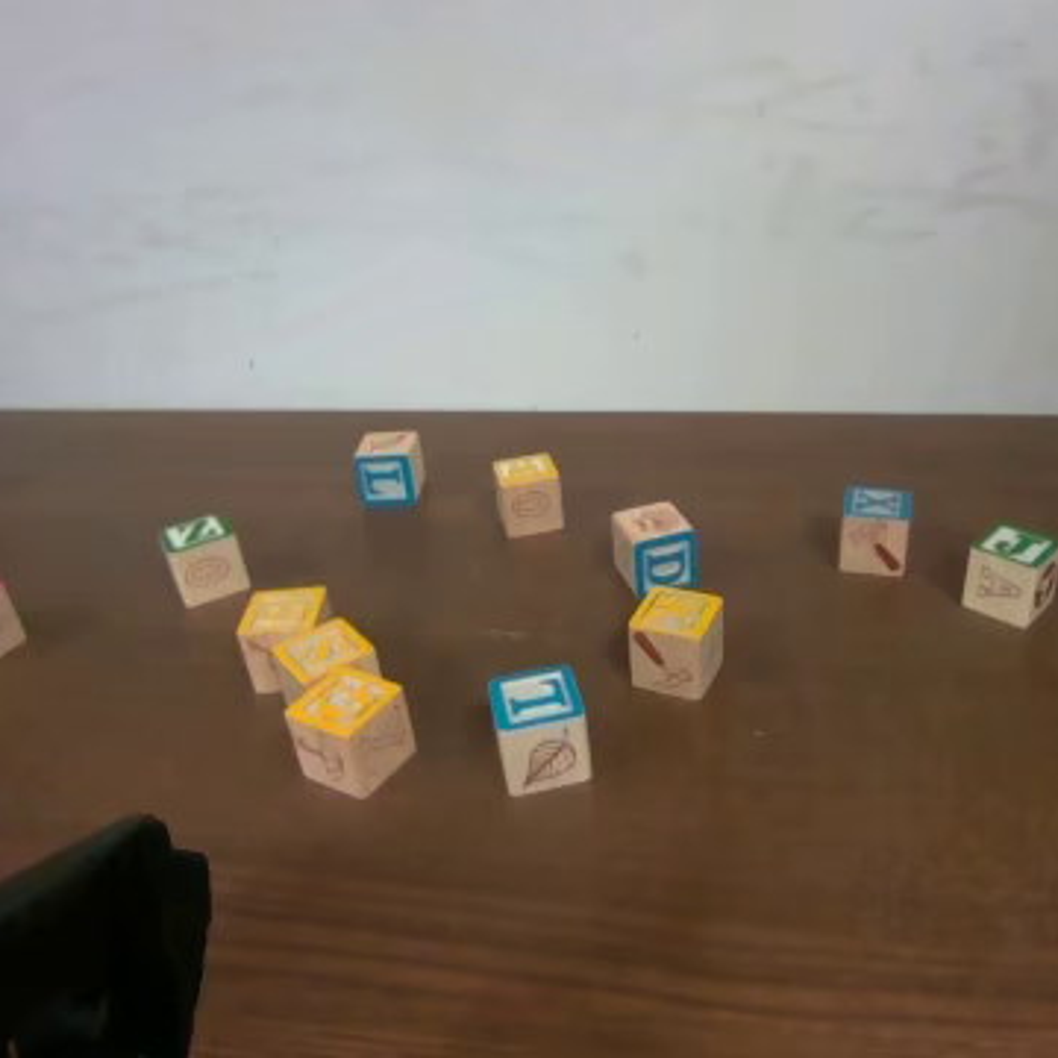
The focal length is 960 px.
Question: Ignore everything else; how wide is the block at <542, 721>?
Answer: 3.1 centimetres

